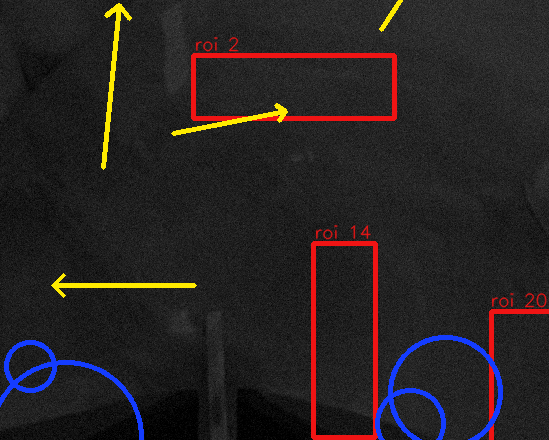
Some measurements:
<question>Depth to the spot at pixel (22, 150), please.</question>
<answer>Around 5.6 inches</answer>
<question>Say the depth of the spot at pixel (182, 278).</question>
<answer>Around 5.0 inches</answer>
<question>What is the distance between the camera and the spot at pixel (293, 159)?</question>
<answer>Around 6.3 inches</answer>
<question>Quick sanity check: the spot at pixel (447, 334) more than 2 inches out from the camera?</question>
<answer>Yes</answer>
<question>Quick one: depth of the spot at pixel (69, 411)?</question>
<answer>Around 4.0 inches</answer>
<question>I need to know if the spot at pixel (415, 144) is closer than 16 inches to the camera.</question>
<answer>Yes</answer>
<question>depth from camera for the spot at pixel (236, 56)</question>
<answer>Around 7.3 inches</answer>
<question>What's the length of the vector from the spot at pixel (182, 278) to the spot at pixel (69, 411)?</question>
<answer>Around 2.9 inches</answer>
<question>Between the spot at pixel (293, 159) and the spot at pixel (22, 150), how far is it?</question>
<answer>Around 5.8 inches</answer>
